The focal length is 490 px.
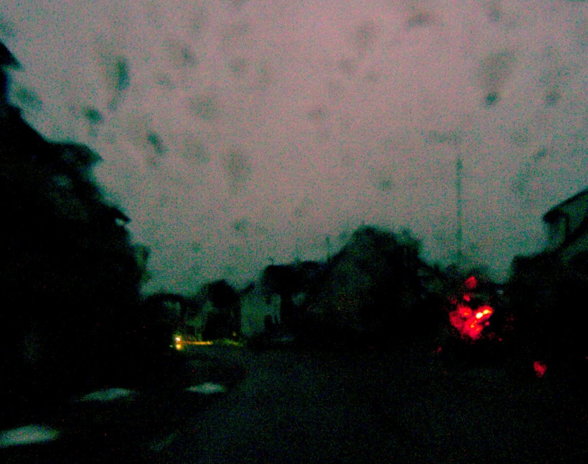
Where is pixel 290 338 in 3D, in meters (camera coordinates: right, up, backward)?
(-0.29, -7.64, -34.64)

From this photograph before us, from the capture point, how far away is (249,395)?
12314 mm

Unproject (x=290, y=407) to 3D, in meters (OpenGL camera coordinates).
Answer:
(-0.08, -3.71, -9.96)

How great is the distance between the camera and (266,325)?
53.4 m

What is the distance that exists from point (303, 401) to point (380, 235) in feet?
91.0

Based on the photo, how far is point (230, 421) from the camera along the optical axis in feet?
29.2

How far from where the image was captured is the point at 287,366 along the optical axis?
65.9 ft

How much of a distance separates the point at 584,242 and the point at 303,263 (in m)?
35.0

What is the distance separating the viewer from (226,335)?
67.8 meters

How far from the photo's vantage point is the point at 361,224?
37.2 metres

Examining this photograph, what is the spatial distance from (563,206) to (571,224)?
3.46 feet

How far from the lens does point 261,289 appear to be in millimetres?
54211

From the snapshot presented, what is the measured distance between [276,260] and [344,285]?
10.3 meters

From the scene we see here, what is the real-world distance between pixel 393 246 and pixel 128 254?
1916cm

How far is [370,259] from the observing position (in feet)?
123

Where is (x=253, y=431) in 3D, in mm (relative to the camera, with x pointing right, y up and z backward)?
(-697, -3325, -7738)

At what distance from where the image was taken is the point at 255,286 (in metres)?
55.6
